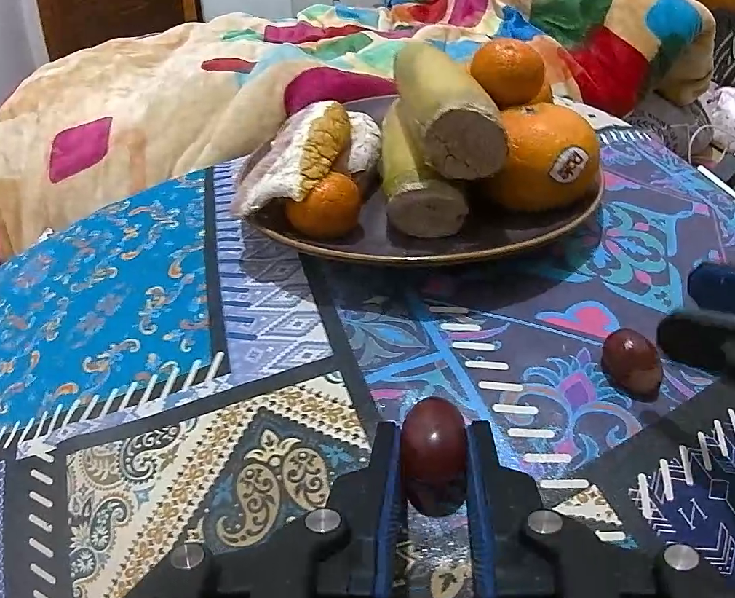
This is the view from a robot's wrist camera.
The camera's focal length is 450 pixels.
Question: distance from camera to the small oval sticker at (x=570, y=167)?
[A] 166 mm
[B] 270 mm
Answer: A

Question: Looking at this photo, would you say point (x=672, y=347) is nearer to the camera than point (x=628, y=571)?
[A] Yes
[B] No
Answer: B

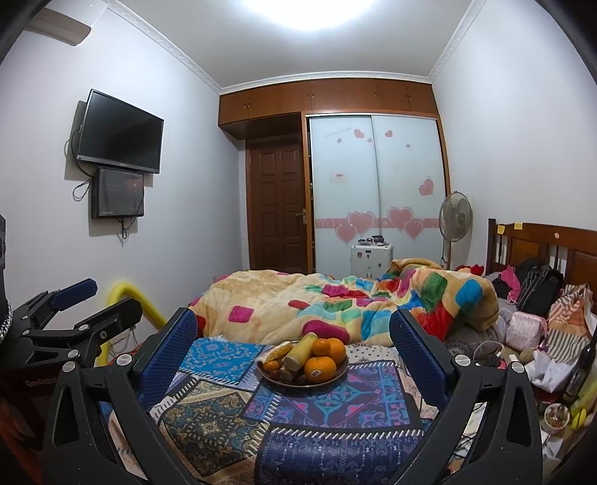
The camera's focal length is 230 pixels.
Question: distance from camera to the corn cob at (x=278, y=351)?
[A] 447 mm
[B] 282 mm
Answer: A

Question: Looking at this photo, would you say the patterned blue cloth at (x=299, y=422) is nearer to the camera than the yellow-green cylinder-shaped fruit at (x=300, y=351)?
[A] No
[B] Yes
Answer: B

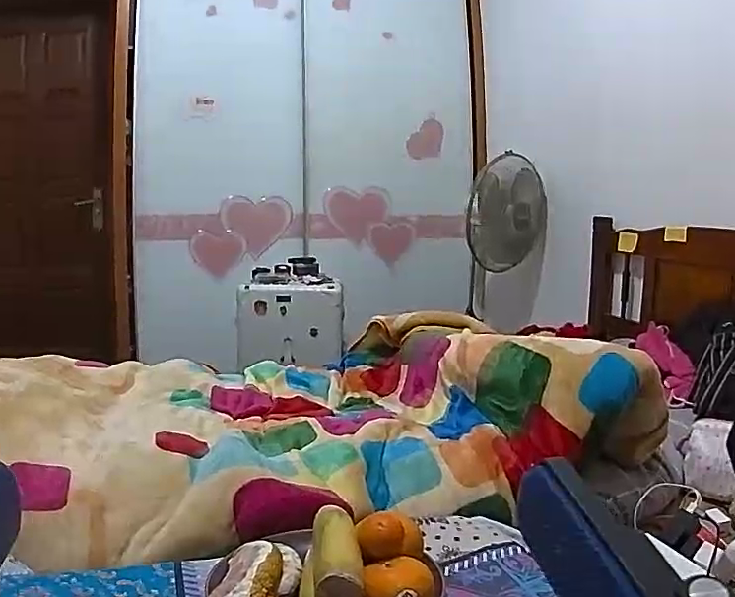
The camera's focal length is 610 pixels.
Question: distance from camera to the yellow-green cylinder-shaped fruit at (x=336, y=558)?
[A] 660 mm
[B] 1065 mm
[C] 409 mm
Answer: C

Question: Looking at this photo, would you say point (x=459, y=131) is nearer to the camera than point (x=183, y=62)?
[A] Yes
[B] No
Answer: B

